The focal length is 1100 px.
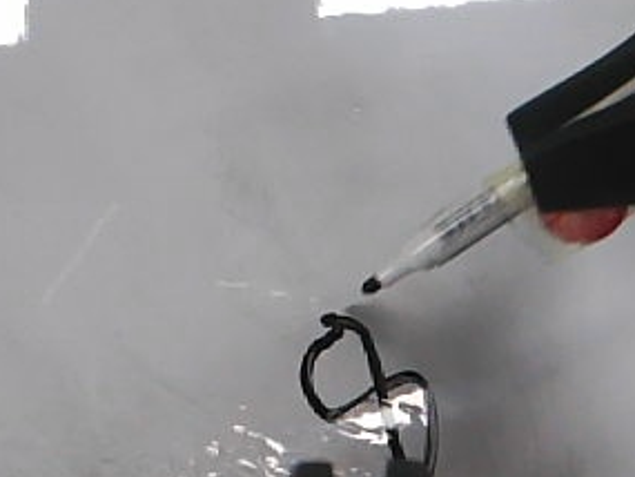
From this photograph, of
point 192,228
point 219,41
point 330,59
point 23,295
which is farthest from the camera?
point 330,59

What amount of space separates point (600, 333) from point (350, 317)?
0.13 meters

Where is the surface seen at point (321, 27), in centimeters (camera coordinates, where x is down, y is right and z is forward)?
(-7.6, 0.2, 39.7)

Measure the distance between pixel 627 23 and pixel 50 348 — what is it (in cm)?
35.5

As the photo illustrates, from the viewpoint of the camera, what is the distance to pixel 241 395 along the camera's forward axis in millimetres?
326

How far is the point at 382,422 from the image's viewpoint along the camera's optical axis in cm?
35.7

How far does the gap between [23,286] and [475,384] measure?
0.558ft

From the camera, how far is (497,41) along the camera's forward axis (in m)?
0.46

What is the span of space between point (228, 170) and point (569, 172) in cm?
10.7

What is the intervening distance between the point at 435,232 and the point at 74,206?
10.8 centimetres

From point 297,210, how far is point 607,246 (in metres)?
0.17

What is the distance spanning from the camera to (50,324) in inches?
11.59

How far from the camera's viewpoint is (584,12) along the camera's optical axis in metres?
0.51

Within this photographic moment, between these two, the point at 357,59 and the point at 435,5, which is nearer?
the point at 357,59

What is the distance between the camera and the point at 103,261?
310mm

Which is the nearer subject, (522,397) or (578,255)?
(522,397)

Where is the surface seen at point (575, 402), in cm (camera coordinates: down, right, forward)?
(6.3, 10.0, 42.3)

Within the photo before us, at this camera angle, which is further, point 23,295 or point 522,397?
point 522,397

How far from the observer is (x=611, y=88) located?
32.0cm

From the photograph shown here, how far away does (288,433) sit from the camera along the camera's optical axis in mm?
332

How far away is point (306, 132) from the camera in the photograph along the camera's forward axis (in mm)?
376

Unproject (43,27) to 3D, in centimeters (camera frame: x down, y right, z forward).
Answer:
(-6.1, -7.9, 32.1)

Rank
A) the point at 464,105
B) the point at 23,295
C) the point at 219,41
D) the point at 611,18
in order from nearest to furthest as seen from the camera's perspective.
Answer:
the point at 23,295 < the point at 219,41 < the point at 464,105 < the point at 611,18
